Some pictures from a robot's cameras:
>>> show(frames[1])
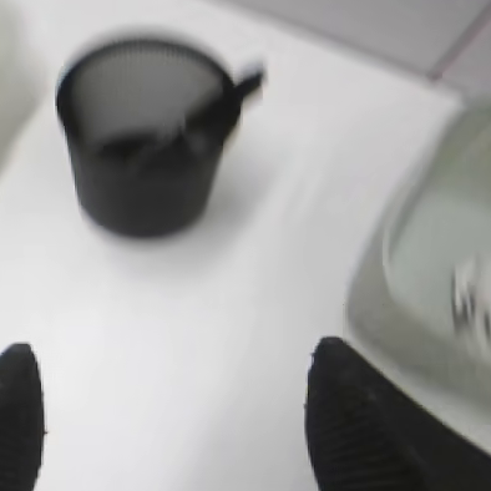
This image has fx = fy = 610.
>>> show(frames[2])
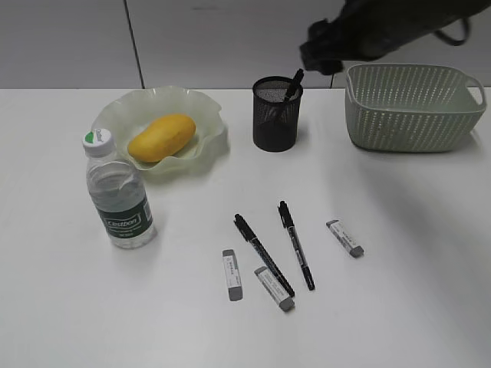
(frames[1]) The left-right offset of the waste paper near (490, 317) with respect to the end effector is 6.7 in to the right.
